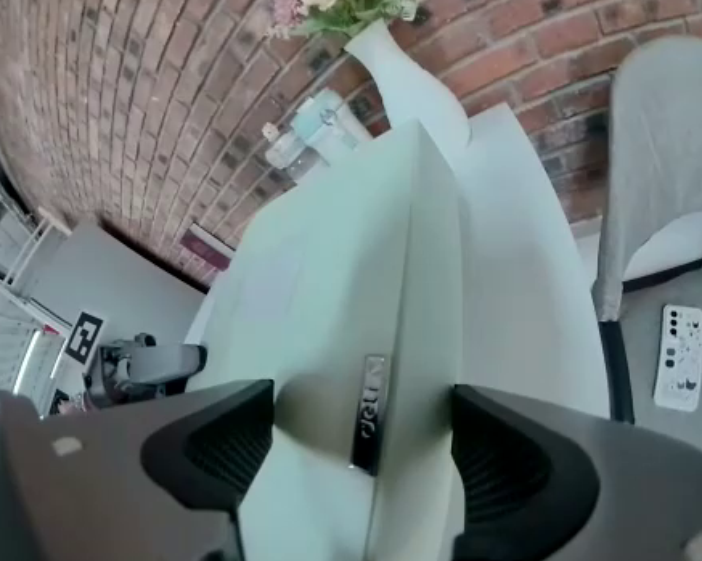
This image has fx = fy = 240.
<question>Which sits further from the lens, the spot at pixel (397, 457) or the folder at pixel (359, 325)?
Options: the folder at pixel (359, 325) | the spot at pixel (397, 457)</question>
<answer>the folder at pixel (359, 325)</answer>
<question>What's the distance to the spot at pixel (222, 66) from the camera position?
Options: 66.2 centimetres | 33.9 centimetres | 129.4 centimetres</question>
<answer>33.9 centimetres</answer>
<question>Tell me which of the spot at pixel (179, 261) and the spot at pixel (241, 122) sits nearer to the lens.
Options: the spot at pixel (241, 122) | the spot at pixel (179, 261)</question>
<answer>the spot at pixel (241, 122)</answer>
<question>Estimate the true distance between the spot at pixel (222, 66) and the folder at pixel (359, 325).
Options: 55.2 centimetres | 103.1 centimetres | 29.6 centimetres</question>
<answer>55.2 centimetres</answer>
<question>camera to the spot at pixel (211, 126) distance pls
Options: 23.6 centimetres | 46.2 centimetres</question>
<answer>46.2 centimetres</answer>
